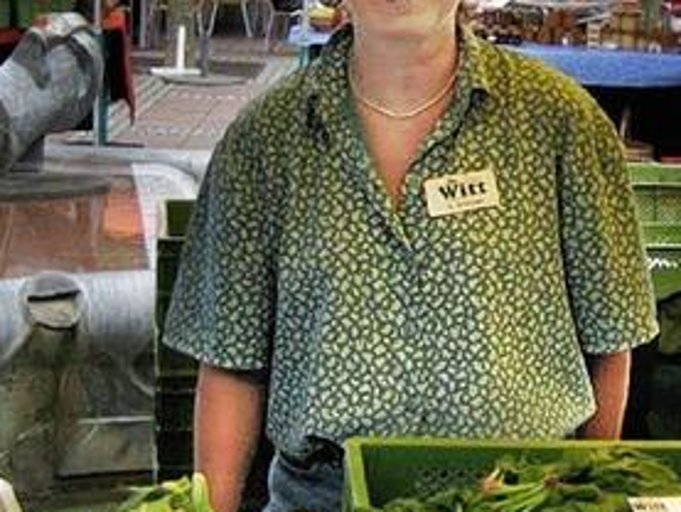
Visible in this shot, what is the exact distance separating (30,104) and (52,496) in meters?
5.51

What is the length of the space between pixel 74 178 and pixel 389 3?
8.43m

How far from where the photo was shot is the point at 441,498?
2733 millimetres

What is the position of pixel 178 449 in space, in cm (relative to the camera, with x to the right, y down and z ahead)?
(-40, 48, 491)

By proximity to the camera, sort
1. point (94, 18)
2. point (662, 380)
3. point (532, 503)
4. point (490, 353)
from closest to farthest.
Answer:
point (532, 503) < point (490, 353) < point (662, 380) < point (94, 18)

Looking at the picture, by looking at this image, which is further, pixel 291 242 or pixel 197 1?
pixel 197 1

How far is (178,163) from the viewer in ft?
40.0

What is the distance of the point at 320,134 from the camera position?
3468 millimetres

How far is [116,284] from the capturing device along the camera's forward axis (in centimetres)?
685

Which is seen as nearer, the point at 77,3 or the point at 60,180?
the point at 60,180

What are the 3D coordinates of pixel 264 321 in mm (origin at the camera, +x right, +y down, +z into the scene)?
(-135, 115, 3544)

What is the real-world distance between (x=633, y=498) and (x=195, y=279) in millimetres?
1185

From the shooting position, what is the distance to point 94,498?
6413 millimetres

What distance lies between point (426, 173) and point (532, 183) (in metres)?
0.20

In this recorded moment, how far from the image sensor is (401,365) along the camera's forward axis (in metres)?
3.37

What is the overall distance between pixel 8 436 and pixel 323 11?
23.0ft

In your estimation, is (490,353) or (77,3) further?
(77,3)

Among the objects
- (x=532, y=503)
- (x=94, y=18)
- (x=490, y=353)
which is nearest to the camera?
(x=532, y=503)

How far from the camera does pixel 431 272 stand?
3.37 metres

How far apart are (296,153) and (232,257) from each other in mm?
217

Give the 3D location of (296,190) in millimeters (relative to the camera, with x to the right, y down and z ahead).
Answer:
(-76, -112, 3453)

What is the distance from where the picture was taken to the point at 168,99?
1661cm

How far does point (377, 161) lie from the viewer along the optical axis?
344 centimetres
